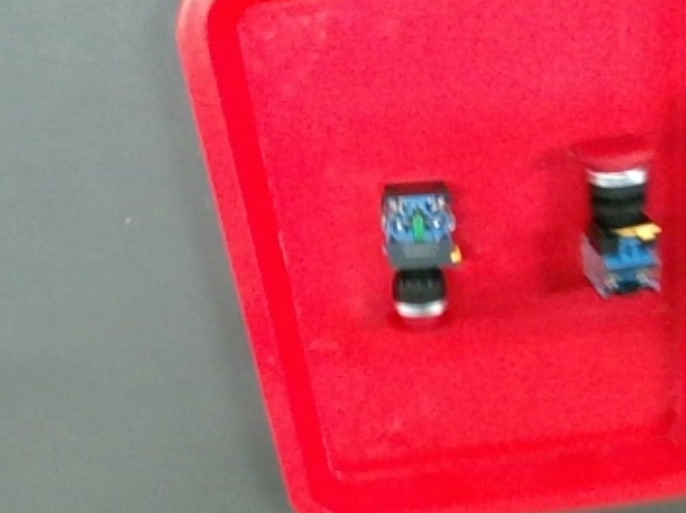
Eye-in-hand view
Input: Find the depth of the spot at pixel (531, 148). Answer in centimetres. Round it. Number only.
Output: 40
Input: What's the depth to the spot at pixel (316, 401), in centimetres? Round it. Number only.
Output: 45
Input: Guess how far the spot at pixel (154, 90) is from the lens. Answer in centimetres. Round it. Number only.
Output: 39
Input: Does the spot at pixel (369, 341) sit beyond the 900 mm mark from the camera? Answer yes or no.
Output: no
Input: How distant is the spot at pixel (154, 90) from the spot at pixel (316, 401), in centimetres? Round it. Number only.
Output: 20
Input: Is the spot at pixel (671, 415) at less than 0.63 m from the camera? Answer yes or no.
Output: yes
